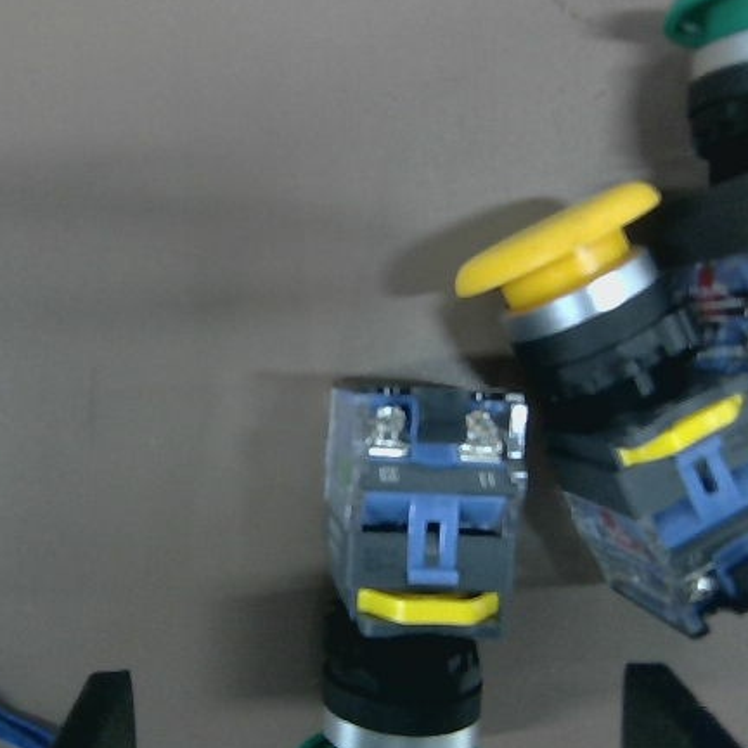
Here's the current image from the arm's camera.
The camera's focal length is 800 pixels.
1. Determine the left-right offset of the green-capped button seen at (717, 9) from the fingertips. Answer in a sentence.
The left-right offset of the green-capped button seen at (717, 9) with respect to the end effector is 6 centimeters to the right.
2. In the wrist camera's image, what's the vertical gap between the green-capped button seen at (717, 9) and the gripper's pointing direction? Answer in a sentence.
In the eye-in-hand camera, the up/down gap between the gripper's aim and the green-capped button seen at (717, 9) is 13 centimeters up.
